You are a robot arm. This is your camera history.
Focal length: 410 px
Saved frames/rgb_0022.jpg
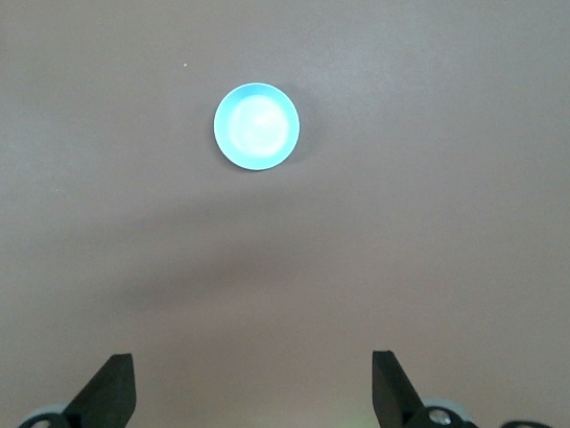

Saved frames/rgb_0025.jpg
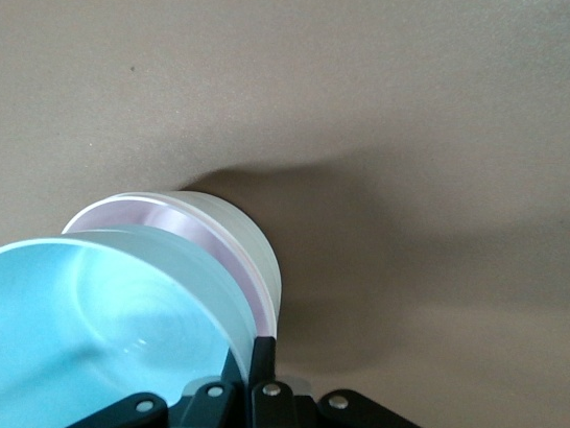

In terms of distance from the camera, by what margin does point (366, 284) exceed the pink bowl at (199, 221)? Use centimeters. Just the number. 5.4
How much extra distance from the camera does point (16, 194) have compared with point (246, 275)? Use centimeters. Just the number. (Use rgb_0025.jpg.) 10.4
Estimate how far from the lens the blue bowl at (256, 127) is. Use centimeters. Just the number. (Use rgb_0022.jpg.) 60.1
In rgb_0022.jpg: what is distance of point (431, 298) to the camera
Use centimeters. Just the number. 66.3
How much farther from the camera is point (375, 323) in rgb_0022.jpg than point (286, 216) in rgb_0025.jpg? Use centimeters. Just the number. 46.2
